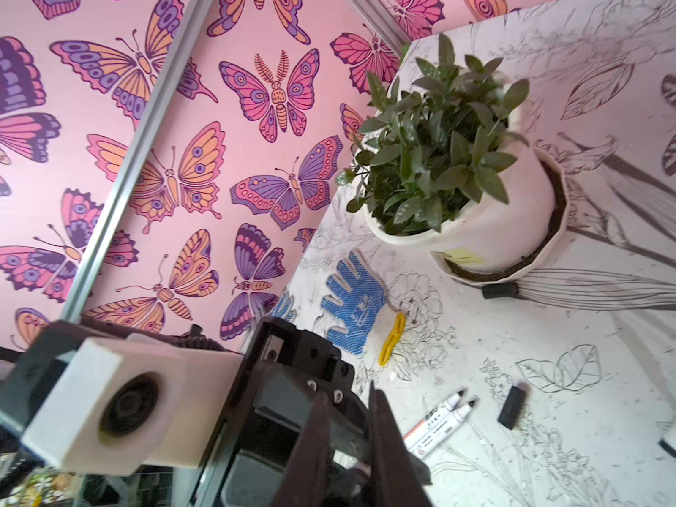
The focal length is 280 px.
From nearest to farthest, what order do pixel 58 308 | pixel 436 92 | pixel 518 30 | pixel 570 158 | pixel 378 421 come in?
pixel 378 421 < pixel 436 92 < pixel 570 158 < pixel 518 30 < pixel 58 308

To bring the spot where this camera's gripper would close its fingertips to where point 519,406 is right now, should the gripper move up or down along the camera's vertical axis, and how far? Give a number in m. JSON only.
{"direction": "down", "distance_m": 0.083}

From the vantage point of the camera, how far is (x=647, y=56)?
0.876 feet

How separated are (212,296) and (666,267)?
797 millimetres

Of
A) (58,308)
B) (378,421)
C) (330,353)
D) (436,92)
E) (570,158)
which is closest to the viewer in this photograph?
(378,421)

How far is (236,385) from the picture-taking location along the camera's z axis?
0.156 meters

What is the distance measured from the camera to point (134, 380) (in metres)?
0.098

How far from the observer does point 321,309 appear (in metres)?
0.579

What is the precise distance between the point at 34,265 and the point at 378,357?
2.276 feet

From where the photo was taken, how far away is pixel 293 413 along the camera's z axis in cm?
12.9

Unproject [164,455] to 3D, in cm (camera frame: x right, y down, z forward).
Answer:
(-7.3, 7.9, 12.4)

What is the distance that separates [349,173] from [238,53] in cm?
48.9

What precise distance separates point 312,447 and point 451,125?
0.702 ft

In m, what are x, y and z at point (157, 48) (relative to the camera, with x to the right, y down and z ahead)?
(-0.330, -0.354, 0.527)

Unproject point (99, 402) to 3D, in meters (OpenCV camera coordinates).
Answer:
(-0.069, 0.041, 0.087)

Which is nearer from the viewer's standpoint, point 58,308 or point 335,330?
point 335,330

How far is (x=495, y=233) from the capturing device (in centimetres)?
25.1

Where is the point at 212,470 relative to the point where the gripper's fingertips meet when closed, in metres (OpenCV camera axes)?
(-0.060, 0.046, 0.042)

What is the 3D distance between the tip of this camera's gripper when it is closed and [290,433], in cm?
5.6

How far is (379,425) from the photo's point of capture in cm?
7.7

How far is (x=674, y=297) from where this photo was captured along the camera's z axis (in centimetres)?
20.8

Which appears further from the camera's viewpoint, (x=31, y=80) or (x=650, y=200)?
(x=31, y=80)

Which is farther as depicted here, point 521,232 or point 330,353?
point 521,232

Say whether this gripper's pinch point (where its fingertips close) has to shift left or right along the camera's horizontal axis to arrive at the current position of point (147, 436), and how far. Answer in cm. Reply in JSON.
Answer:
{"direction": "left", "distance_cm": 6.7}

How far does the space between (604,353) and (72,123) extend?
2.674ft

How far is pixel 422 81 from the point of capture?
216mm

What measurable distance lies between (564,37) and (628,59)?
0.300 feet
